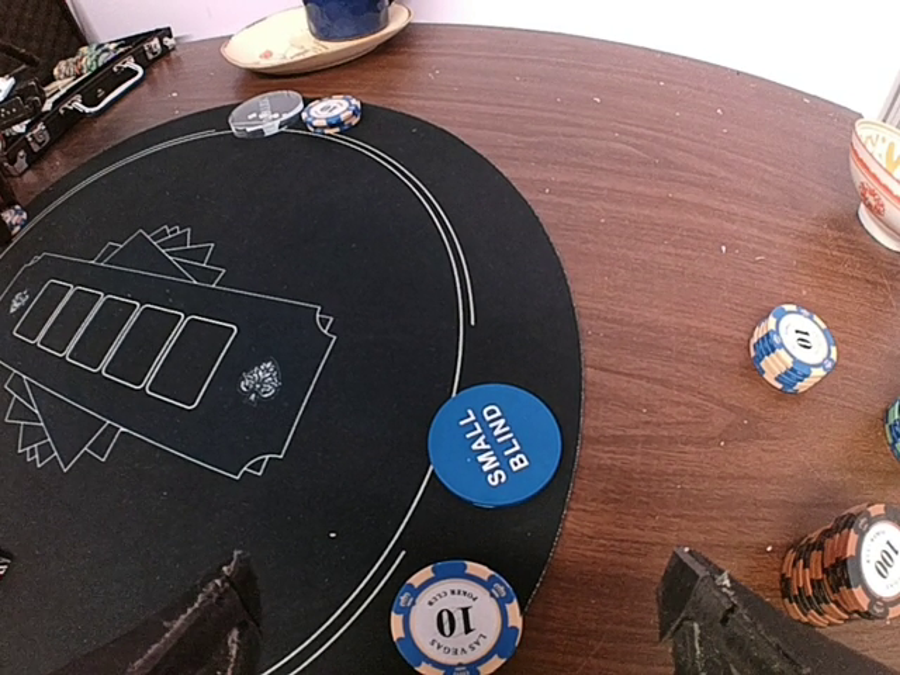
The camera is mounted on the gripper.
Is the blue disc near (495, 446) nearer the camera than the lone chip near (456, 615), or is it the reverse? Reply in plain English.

The blue disc near (495, 446) and the lone chip near (456, 615) differ in depth, and the closer of them is the lone chip.

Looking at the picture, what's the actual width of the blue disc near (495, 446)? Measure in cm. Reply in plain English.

The estimated width of the blue disc near (495, 446) is 4.9 centimetres.

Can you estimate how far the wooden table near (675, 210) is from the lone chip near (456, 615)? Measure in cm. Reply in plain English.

The direct distance between the lone chip near (456, 615) and the wooden table near (675, 210) works out to 24.0 centimetres.

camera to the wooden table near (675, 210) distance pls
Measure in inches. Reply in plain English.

The wooden table near (675, 210) has a depth from the camera of 10.0 inches.

